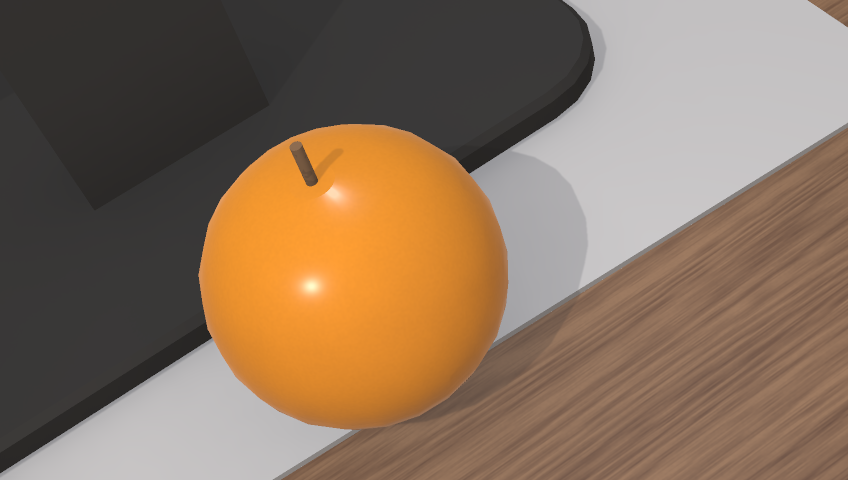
**So how far is the spot at pixel (647, 430) from the spot at pixel (663, 432), in centimeters?**
0.3 cm

**is the spot at pixel (265, 379) nearer to camera compared to the spot at pixel (7, 35)**
yes

**depth from camera for the spot at pixel (27, 342)
Use centimeters.**
30.1 cm

**Does the spot at pixel (283, 9) appear closer to the camera than the spot at pixel (663, 432) in this picture?**
no

